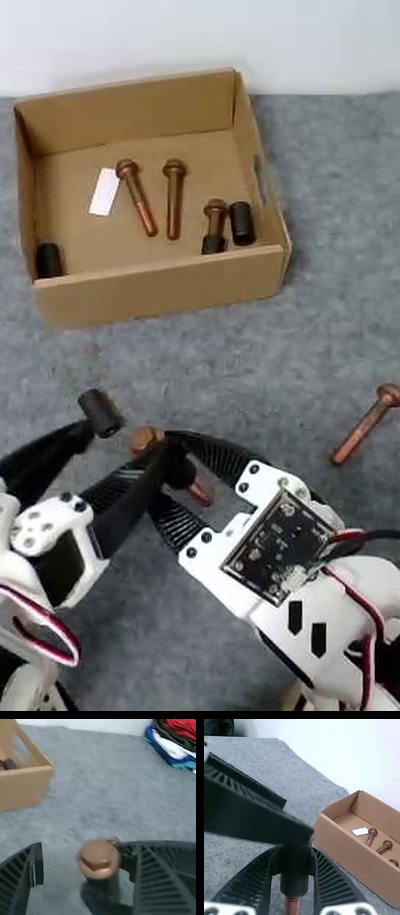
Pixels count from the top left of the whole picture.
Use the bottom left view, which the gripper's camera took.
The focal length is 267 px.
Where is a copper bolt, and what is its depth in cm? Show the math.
Pixel: (98, 858)
Endpoints: (77, 860), (120, 858)
Size in pixels = √((120 - 77)² + (860 - 858)²) = 43 px
True size ≈ 2.1 cm
Distance from the camera = focal length × true size / size in pixels = 267 × 2.1 / 43 = 13.0 cm
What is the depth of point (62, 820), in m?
0.387
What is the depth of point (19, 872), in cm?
10.8
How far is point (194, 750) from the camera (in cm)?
62.4
